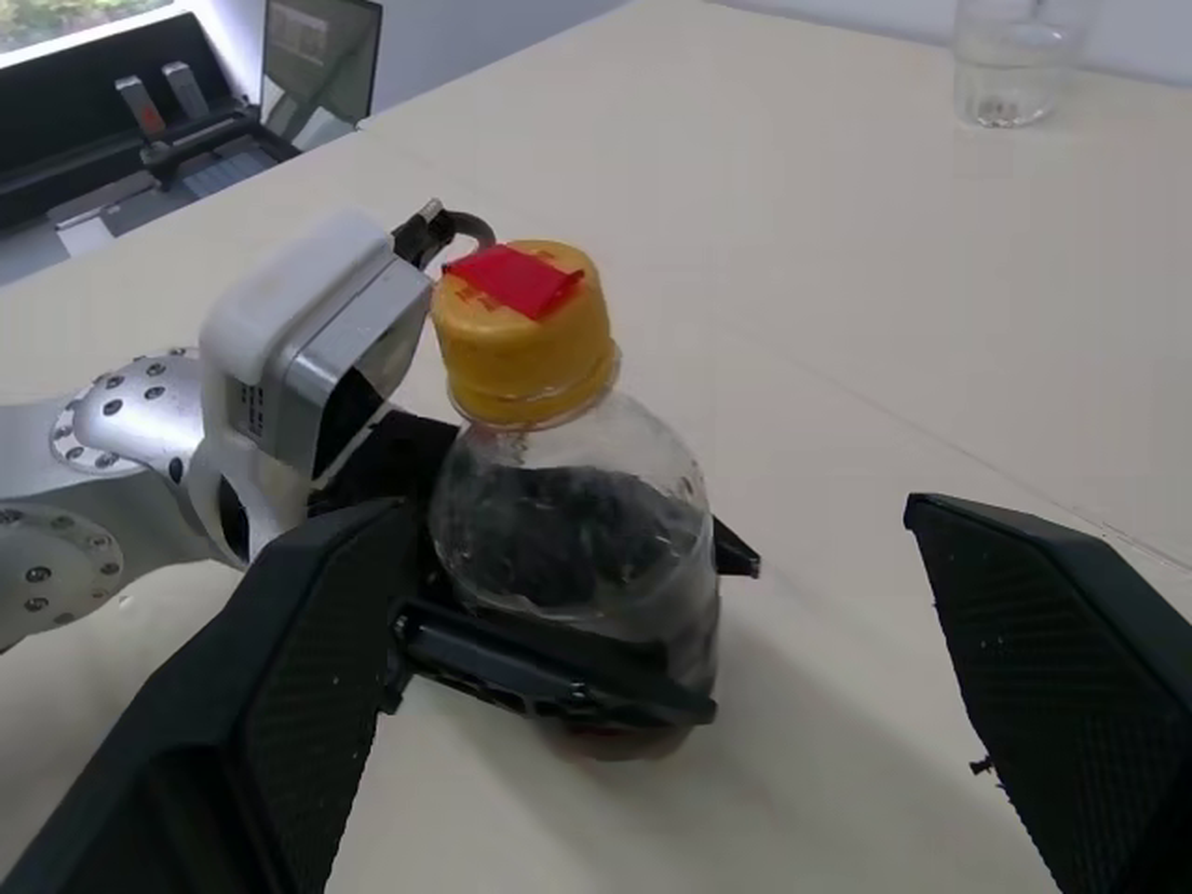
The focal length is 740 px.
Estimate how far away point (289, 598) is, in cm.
6.9
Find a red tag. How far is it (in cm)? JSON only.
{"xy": [518, 280], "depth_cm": 11.8}
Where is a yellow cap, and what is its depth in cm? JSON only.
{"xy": [518, 371], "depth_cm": 11.9}
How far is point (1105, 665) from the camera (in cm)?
6.5
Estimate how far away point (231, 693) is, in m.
0.059
